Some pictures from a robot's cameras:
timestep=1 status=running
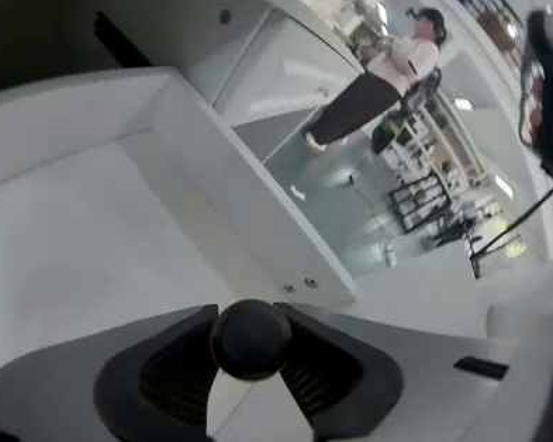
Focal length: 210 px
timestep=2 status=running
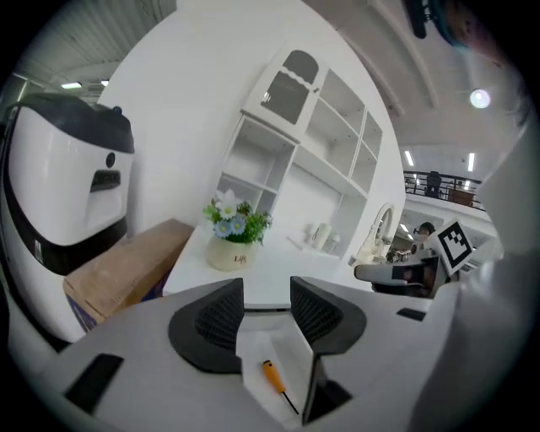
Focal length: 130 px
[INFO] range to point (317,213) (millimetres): 976
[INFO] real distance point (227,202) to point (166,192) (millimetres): 564
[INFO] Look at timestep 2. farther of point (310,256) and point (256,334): point (310,256)
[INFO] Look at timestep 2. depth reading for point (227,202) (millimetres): 274
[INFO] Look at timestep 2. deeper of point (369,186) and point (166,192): point (369,186)
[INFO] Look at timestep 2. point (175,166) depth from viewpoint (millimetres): 565
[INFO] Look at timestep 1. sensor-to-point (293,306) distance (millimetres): 100
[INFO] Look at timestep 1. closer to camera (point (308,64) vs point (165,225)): point (165,225)
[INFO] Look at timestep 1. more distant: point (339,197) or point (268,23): point (339,197)
